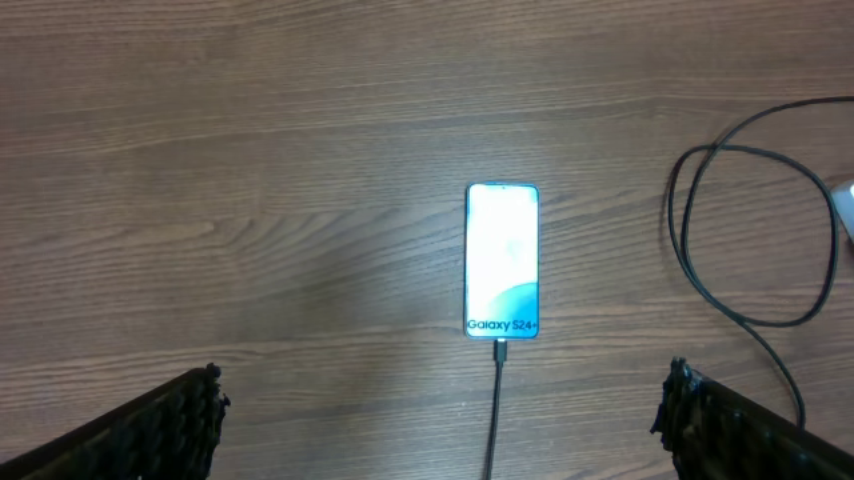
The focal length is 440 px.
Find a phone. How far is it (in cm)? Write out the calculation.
Position in the image: (502, 204)
Endpoints: (501, 183), (501, 338)
Span in pixels = 338 - 183 = 155 px
True span ~ 15.8 cm
Depth = focal length * true span / span in pixels = 440 * 15.8 / 155 = 44.9 cm
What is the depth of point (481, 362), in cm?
44.1
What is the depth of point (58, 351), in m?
0.414
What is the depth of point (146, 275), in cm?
42.7
